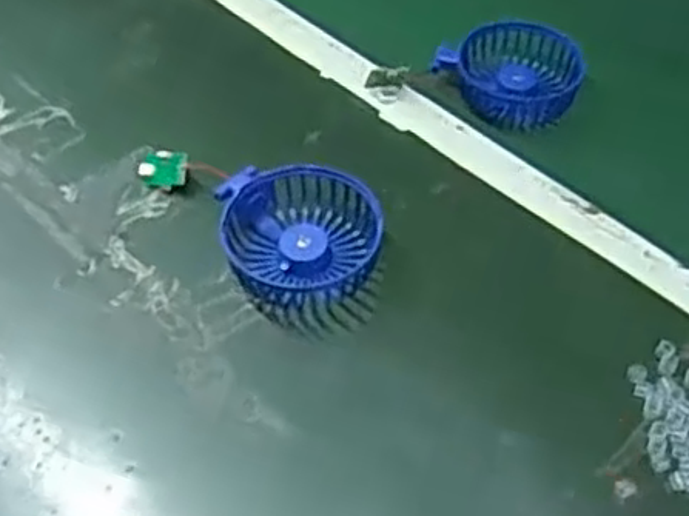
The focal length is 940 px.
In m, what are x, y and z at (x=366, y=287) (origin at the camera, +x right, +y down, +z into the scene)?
(0.012, 0.016, 0.522)

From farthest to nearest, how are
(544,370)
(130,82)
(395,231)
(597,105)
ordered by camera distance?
(597,105)
(130,82)
(395,231)
(544,370)

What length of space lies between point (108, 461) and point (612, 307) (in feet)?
0.915

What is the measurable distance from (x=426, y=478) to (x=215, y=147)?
0.855 ft

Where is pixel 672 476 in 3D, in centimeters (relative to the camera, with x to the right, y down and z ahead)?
(16.1, 10.7, 45.0)

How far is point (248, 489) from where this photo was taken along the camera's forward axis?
1.554 feet

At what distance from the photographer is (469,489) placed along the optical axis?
1.540 feet

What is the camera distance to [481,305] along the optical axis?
0.518 m

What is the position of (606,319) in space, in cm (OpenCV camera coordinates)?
(14.4, 3.4, 50.7)

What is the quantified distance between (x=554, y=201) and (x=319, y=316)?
16.9 centimetres

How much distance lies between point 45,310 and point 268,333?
0.408ft

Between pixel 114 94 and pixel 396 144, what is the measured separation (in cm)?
19.3

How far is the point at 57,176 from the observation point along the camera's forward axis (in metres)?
0.591

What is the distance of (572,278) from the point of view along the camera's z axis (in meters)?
0.525

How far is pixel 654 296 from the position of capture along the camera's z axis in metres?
0.524

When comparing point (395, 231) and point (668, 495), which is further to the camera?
point (395, 231)

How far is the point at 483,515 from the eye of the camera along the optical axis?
0.462m

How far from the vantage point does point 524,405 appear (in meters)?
0.484

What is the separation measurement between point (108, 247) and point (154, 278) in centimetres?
3.8

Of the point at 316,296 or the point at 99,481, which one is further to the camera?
the point at 316,296

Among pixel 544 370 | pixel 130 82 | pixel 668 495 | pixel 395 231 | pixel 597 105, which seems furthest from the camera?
pixel 597 105

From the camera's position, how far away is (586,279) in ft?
1.722

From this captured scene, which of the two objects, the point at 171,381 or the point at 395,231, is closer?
the point at 171,381
